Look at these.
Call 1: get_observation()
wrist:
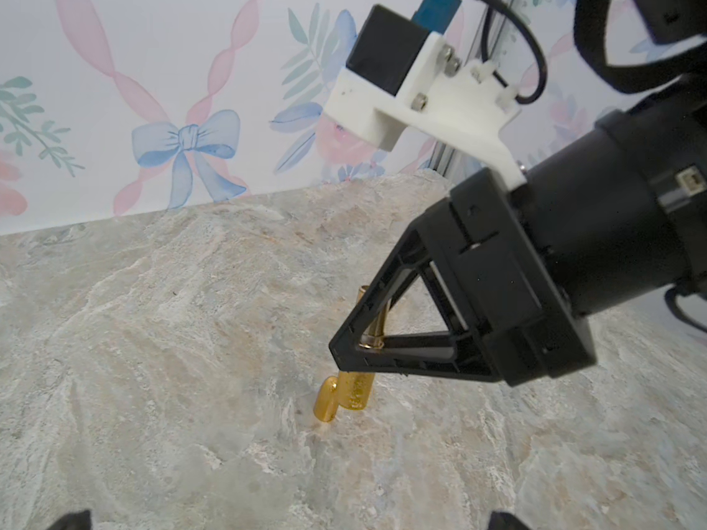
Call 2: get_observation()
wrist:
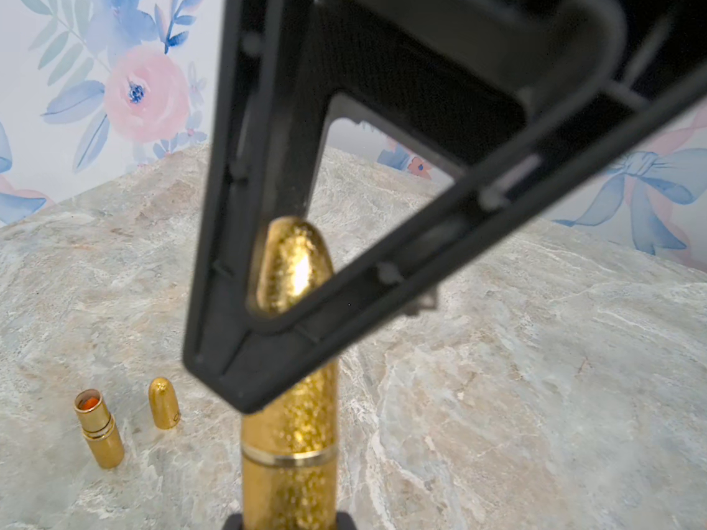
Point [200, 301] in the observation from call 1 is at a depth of 16 inches.
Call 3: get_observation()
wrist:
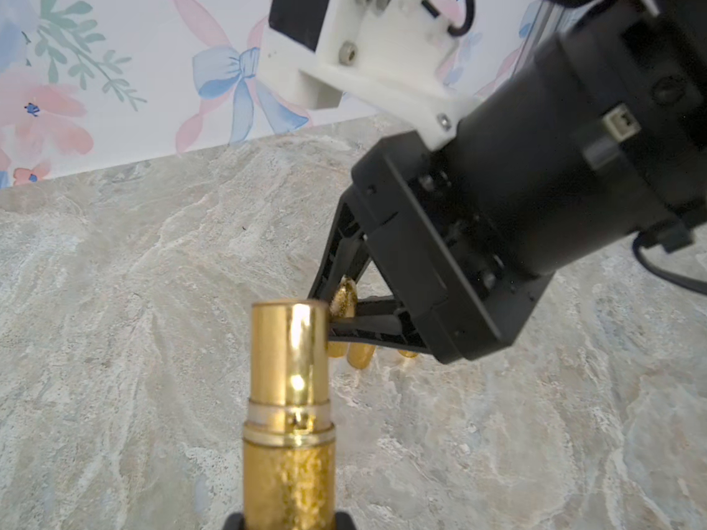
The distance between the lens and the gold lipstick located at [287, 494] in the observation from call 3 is 3 inches.
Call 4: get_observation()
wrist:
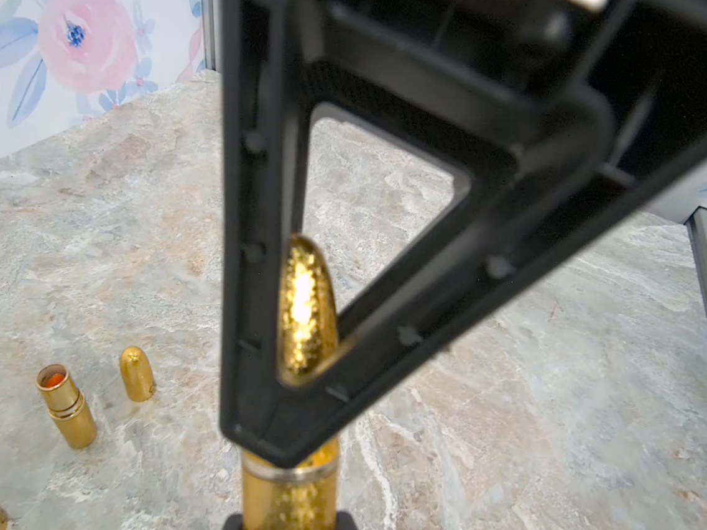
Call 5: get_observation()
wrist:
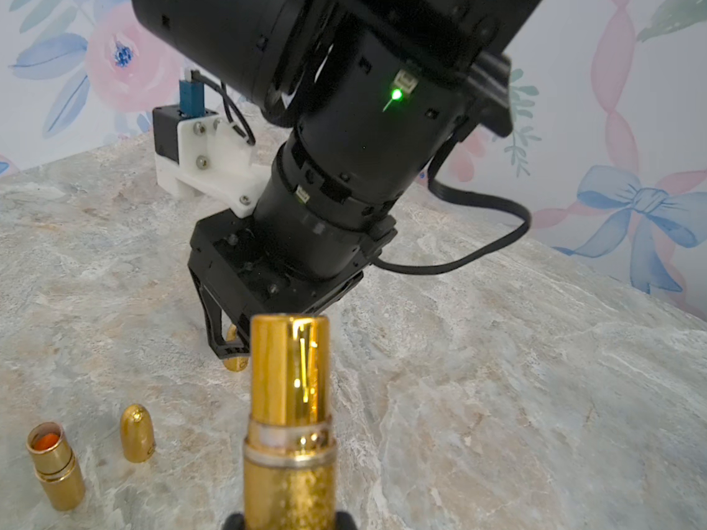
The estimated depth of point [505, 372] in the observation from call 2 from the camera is 15 inches.
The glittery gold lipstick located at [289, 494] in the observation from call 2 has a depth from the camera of 3 inches.
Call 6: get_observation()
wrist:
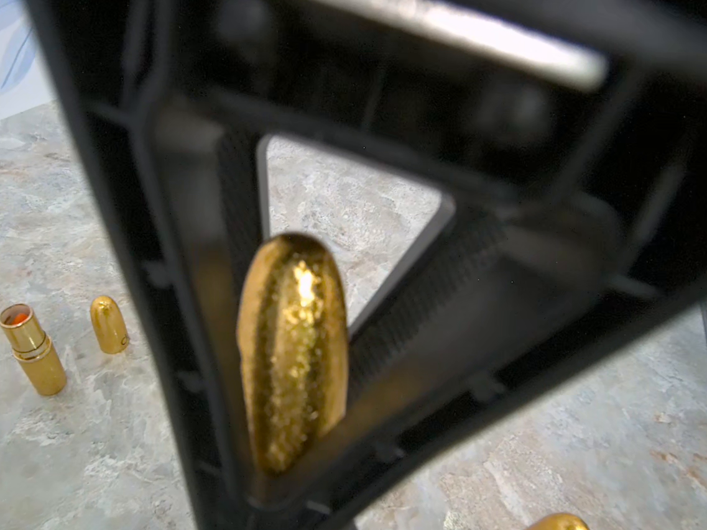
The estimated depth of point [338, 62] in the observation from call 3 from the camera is 6 inches.
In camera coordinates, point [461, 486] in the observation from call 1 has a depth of 13 inches.
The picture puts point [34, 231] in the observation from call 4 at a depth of 14 inches.
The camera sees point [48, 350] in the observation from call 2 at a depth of 12 inches.
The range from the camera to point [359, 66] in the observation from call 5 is 6 inches.
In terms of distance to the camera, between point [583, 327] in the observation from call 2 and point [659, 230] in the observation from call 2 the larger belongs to point [659, 230] in the observation from call 2.
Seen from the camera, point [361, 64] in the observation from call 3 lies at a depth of 6 inches.
